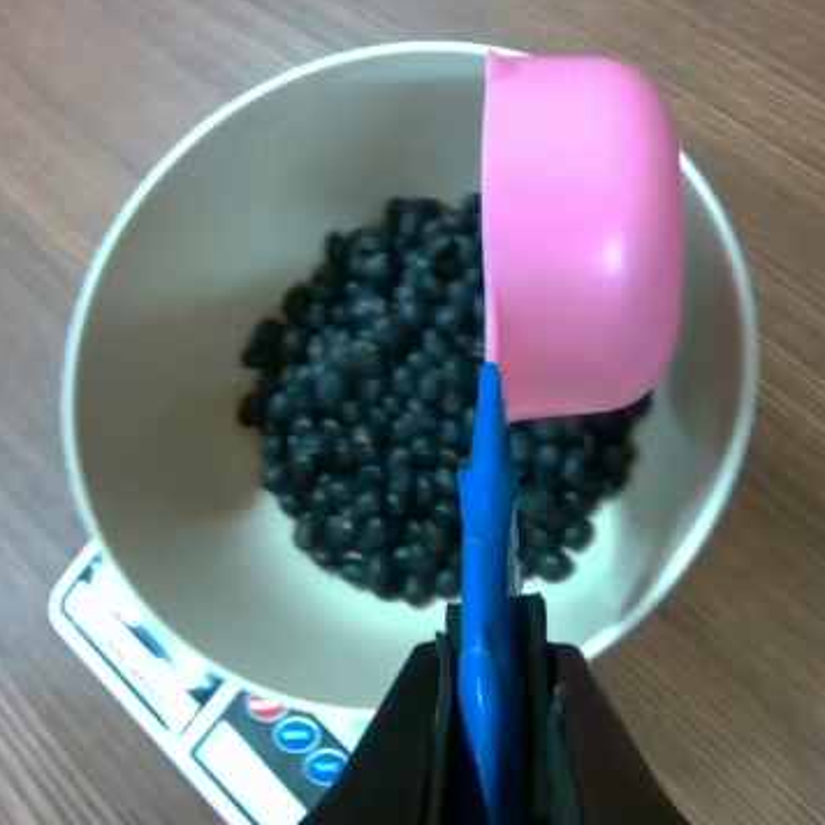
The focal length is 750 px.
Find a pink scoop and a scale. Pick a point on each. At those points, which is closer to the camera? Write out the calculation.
Pink scoop: at (585, 223), depth ≈ 12.9 cm
Scale: at (260, 754), depth ≈ 24.3 cm
Depths: 12.9 < 24.3
Closer to the camera: pink scoop
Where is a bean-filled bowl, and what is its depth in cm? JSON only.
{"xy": [274, 341], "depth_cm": 24.3}
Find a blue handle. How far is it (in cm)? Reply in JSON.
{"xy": [487, 478], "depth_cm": 9.5}
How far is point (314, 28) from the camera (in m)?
0.328
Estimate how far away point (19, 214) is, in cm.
32.9
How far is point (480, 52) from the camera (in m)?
0.194
